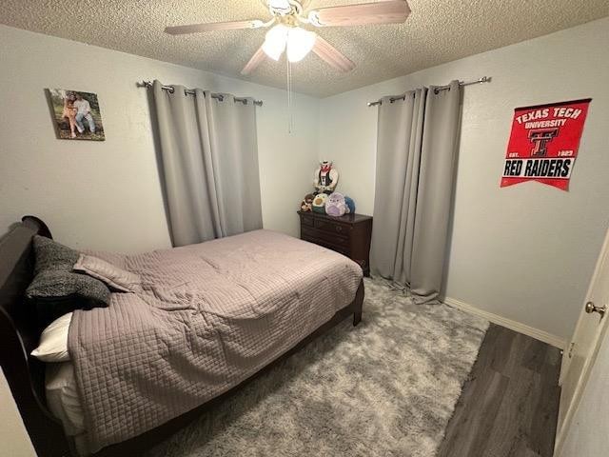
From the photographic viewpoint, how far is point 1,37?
1568 millimetres

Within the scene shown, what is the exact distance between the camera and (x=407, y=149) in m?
2.48

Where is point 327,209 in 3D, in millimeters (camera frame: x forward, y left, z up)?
(3086, -293, 233)

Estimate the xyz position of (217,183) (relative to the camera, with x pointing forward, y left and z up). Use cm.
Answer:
(255, 91, 47)

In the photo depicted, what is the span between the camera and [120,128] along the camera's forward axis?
2.07 metres

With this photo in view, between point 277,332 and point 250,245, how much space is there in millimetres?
1013

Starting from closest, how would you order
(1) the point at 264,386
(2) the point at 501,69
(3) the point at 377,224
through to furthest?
(1) the point at 264,386 → (2) the point at 501,69 → (3) the point at 377,224

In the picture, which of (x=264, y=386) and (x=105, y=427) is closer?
(x=105, y=427)

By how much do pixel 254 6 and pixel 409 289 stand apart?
107 inches

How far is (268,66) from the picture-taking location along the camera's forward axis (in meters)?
2.27

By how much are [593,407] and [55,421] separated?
74.8 inches

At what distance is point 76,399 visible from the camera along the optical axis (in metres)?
0.96

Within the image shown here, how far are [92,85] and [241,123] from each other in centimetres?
122

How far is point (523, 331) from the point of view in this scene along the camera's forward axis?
206cm

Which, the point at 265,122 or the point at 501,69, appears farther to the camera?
the point at 265,122

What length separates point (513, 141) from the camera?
1.92 meters

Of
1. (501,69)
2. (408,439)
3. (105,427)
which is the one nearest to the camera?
(105,427)

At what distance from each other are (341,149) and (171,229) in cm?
223

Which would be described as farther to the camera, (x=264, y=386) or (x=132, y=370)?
(x=264, y=386)

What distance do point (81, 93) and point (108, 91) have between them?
0.18m

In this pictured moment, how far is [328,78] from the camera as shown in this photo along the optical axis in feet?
8.39

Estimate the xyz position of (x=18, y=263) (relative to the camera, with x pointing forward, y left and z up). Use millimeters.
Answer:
(1179, 1374, -167)

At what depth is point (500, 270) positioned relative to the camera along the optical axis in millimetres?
2137
